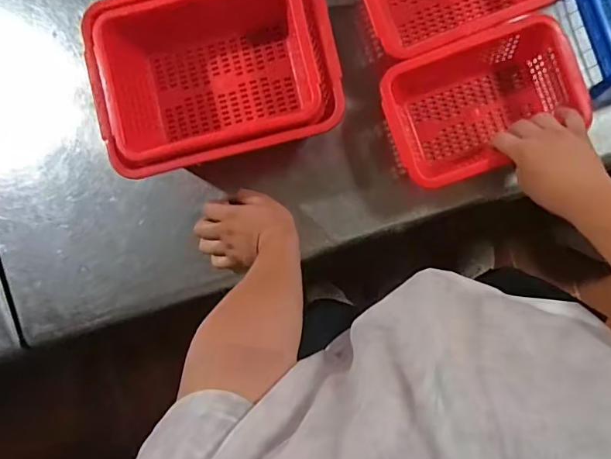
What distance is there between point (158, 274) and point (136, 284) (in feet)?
0.121

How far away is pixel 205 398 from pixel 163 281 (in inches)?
15.56

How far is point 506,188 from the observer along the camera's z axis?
62.2cm

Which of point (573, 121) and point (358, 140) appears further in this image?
point (358, 140)

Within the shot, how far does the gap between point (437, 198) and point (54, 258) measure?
0.570 metres

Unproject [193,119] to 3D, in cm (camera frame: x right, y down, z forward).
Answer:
(-15.6, -15.5, 65.5)

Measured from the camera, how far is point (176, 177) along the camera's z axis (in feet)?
2.208

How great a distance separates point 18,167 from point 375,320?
24.16 inches

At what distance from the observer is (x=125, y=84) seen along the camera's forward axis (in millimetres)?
611

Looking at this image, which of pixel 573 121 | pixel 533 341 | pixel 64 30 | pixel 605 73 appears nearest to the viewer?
pixel 533 341

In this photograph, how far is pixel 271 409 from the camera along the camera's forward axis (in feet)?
1.088

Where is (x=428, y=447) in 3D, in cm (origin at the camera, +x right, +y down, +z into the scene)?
(6.6, 11.6, 24.6)

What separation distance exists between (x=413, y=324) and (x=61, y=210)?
56.7 cm

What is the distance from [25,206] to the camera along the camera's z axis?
2.340 feet

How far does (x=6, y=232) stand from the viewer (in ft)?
2.354

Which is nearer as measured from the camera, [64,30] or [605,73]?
[605,73]

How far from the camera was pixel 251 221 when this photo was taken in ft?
2.036

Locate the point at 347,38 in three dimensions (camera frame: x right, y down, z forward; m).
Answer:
(0.060, -0.270, 0.645)

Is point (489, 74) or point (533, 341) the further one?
point (489, 74)

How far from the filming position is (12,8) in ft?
2.387

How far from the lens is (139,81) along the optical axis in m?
0.627

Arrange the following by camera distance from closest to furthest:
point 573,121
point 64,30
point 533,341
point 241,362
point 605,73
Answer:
point 533,341
point 241,362
point 573,121
point 605,73
point 64,30

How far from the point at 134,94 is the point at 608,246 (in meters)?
0.584
